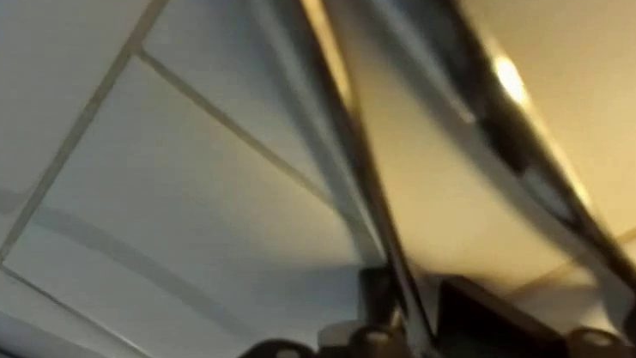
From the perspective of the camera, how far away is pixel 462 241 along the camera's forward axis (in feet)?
0.494

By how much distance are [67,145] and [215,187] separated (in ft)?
0.132

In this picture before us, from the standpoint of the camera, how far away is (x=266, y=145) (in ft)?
0.483

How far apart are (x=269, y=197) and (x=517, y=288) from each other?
66mm

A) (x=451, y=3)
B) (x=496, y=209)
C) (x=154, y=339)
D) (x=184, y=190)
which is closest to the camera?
(x=451, y=3)

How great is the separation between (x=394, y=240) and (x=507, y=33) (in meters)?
0.057

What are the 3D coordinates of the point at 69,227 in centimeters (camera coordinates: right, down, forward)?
(-7.4, 1.5, 18.5)

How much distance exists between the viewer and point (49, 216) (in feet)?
0.606

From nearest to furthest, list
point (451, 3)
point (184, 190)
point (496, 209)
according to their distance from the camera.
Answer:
point (451, 3), point (496, 209), point (184, 190)

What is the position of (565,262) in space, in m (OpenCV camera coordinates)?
(0.058, 0.020, 0.147)

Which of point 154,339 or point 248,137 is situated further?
point 154,339

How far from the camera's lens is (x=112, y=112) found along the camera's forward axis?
0.503 feet

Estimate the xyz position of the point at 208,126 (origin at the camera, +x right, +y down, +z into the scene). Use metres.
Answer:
(-0.026, -0.012, 0.148)

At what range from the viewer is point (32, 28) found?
0.470ft

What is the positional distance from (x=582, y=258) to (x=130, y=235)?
0.121 m

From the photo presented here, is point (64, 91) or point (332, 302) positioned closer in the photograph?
point (64, 91)

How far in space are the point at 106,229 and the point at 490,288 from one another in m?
0.108

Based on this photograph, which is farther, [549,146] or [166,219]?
[166,219]

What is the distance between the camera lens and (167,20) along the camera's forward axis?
133 millimetres

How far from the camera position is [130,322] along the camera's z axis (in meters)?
0.209

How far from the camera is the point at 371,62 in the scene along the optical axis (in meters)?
0.127

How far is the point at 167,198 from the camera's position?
0.549 ft

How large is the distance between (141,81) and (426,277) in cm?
8.5
